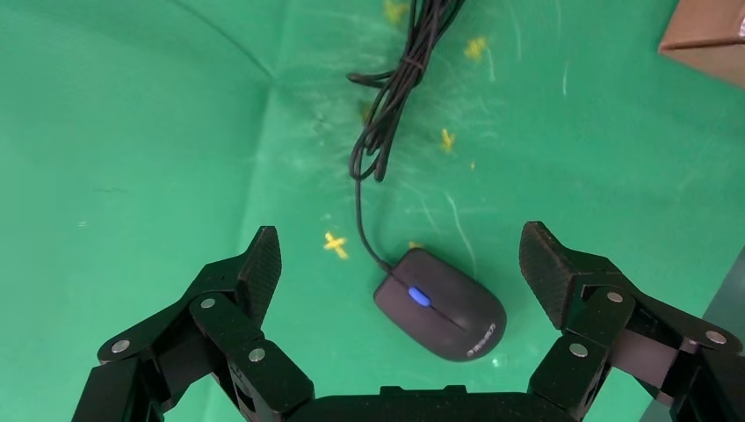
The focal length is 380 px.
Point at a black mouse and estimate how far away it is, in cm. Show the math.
Position in the image: (444, 304)
Endpoints: (419, 343), (464, 274)
Size in pixels = √((464 − 419)² + (343 − 274)²) = 82 px
Real size ≈ 6.1 cm
Depth = focal length × real size / size in pixels = 380 × 6.1 / 82 = 28.3 cm
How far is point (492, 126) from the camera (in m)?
0.255
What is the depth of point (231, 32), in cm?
20.4
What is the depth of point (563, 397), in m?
0.069
